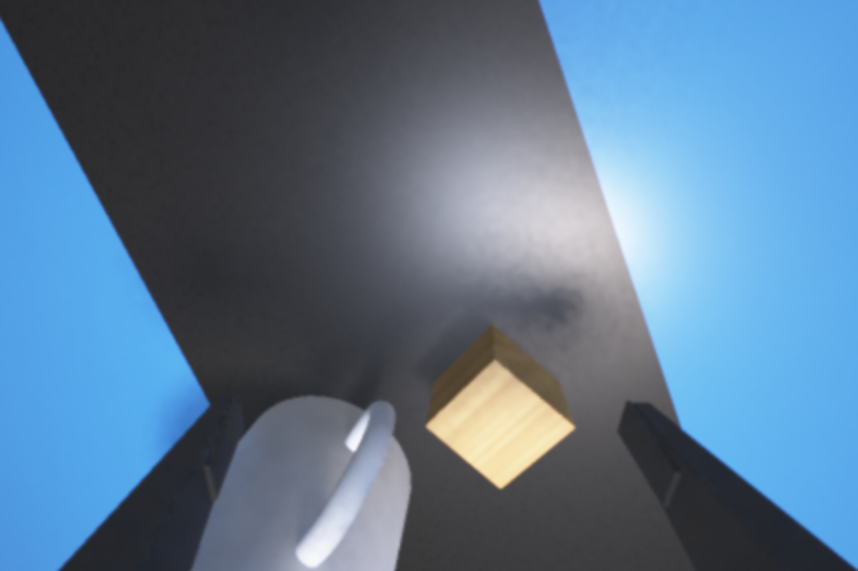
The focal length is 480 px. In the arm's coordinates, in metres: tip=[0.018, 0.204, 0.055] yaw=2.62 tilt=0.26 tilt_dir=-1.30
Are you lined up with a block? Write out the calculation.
Block: pixel (498, 407)
Spot straight below the gripper: (449, 314)
Error right in the picture ≈ 0.022 m
Error up in the picture ≈ -0.023 m
Picture right, in the arm's axes = (cos(yaw), sin(yaw)) = (cos(2.62), sin(2.62)) = (-0.867, 0.498)
Picture up, in the arm's axes = (-sin(yaw), cos(yaw)) = (-0.498, -0.867)
Move = error right * picture right + error up * picture up = 0.022 * (-0.867, 0.498) + (-0.023) * (-0.498, -0.867) = (-0.008, 0.031) m
New position = tip + move = (0.018, 0.204) + (-0.008, 0.031) = (0.010, 0.235) m
Length of the move = sqrt((-0.008)^2 + 0.031^2) = 0.032 m
Lined up (within 0.02 m)? 0.032 >= 0.02, so no
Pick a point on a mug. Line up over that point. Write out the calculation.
Mug: pixel (278, 517)
Spot straight below the gripper: (449, 314)
Error right in the picture ≈ -0.050 m
Error up in the picture ≈ -0.049 m
Picture right, in the arm's axes = (cos(yaw), sin(yaw)) = (cos(2.62), sin(2.62)) = (-0.867, 0.498)
Picture up, in the arm's axes = (-sin(yaw), cos(yaw)) = (-0.498, -0.867)
Move = error right * picture right + error up * picture up = -0.050 * (-0.867, 0.498) + (-0.049) * (-0.498, -0.867) = (0.068, 0.018) m
New position = tip + move = (0.018, 0.204) + (0.068, 0.018) = (0.086, 0.222) m
Length of the move = sqrt(0.068^2 + 0.018^2) = 0.070 m
Lined up to begin with (within 0.02 m)? 0.070 >= 0.02, so no
